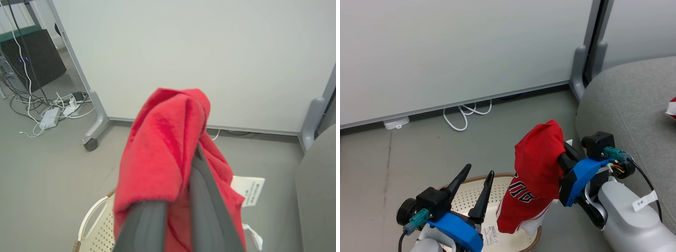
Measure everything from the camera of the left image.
Is the spot at pixel column 43, row 102 more than 23 inches from where the picture was taken? (yes/no)
yes
Give me the difference in range between the black box at pixel column 31, row 56 and the spot at pixel column 288, row 42, the first being farther. Report lengths in inches.
approx. 42.6 inches
Give me the range from the camera to the spot at pixel column 1, row 146. Report lengths in inches.
approx. 41.0 inches
How far back from the lens is the spot at pixel column 25, row 229 (inches)?
approx. 23.9 inches
depth of the spot at pixel column 68, row 139
Report lengths in inches.
approx. 38.6 inches
Compare the depth of the spot at pixel column 213, row 23 and the spot at pixel column 6, row 215; which is closer to the camera?
the spot at pixel column 213, row 23
need distance the black box at pixel column 31, row 56 to the spot at pixel column 25, row 229
Report lengths in inches.
approx. 60.9 inches
Between the spot at pixel column 6, row 215 and the spot at pixel column 43, row 102, how far is it (inches)?
approx. 38.9 inches
